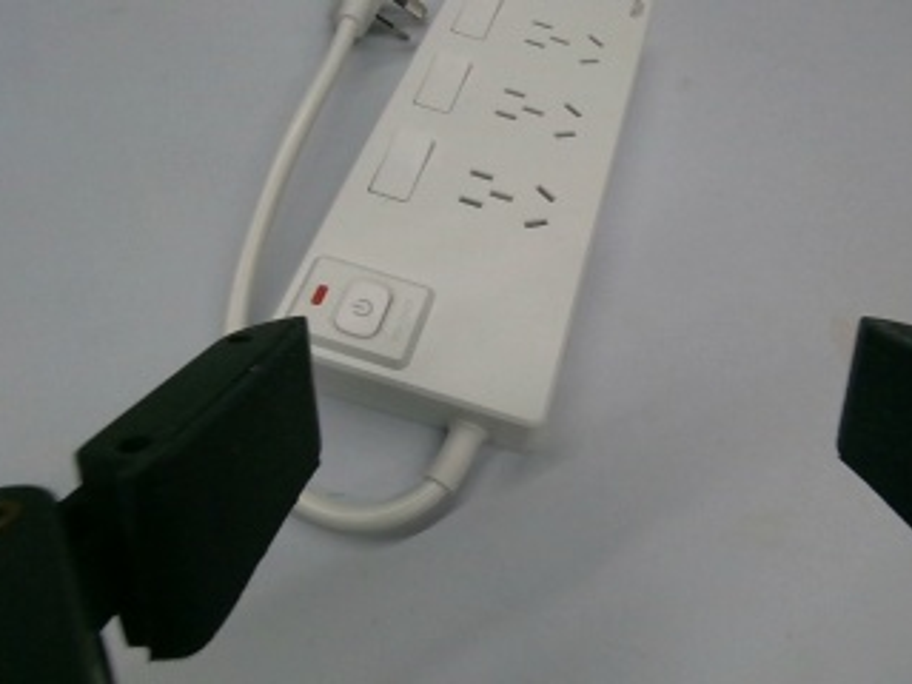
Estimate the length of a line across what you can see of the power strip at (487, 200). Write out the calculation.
Real span ≈ 8.4 cm
Edge pixels: (355, 166), (595, 228)
Span in pixels = √((595 - 355)² + (228 - 166)²) = 248 px
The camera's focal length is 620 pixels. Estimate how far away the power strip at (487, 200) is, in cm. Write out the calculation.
Depth = focal length × real span / span in pixels = 620 × 8.4 / 248 = 21.0 cm
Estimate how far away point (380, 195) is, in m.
0.21
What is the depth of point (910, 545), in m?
0.21
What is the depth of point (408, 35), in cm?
27.4
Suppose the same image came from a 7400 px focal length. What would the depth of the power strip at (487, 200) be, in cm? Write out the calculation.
Depth = focal length × real span / span in pixels = 7400 × 8.4 / 248 = 250.6 cm
